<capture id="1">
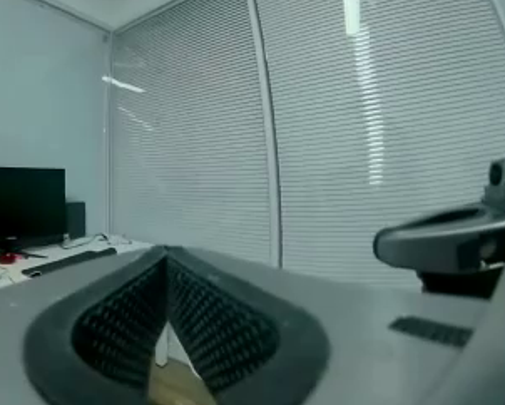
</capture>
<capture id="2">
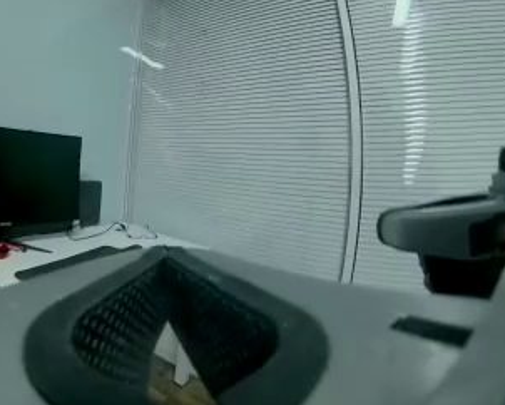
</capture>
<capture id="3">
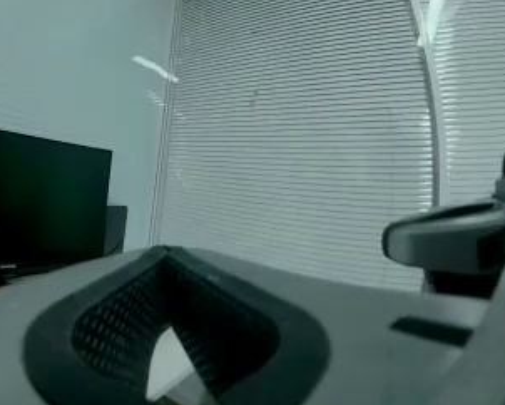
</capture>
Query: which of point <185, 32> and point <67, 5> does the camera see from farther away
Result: point <185, 32>
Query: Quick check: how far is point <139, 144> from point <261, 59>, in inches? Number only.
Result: 28.2
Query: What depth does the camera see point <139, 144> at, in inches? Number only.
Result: 43.3
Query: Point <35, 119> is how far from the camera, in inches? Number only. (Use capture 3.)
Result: 23.6
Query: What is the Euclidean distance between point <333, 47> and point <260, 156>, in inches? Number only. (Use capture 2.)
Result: 22.5
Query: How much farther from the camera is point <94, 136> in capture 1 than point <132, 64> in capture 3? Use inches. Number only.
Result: 21.9
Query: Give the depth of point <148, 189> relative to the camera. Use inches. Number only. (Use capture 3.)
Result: 47.7
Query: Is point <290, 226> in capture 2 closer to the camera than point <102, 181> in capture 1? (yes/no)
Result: Yes.
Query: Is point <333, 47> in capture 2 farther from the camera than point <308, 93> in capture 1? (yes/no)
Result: No.
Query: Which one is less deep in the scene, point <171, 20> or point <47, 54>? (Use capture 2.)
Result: point <47, 54>
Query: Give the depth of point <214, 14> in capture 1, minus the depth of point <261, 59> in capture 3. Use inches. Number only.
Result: 7.5
